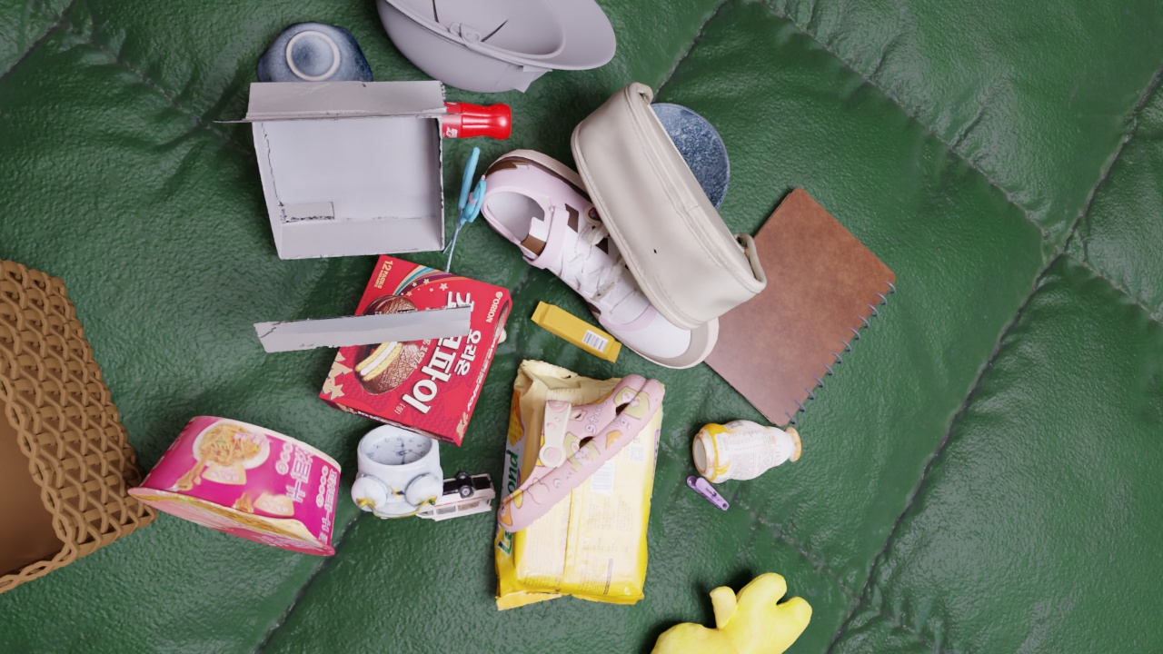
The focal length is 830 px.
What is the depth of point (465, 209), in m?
0.809
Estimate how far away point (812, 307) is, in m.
0.917
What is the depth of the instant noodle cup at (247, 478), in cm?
73.7
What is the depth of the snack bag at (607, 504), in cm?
84.1
